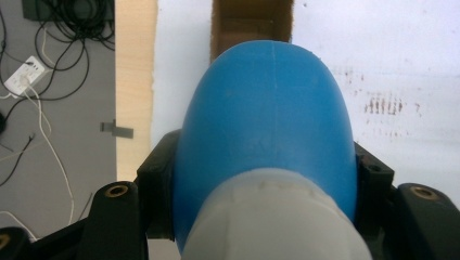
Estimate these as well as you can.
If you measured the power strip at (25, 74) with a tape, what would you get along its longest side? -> about 22.0 centimetres
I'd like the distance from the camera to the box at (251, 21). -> about 43.5 centimetres
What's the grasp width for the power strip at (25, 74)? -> about 10.5 centimetres
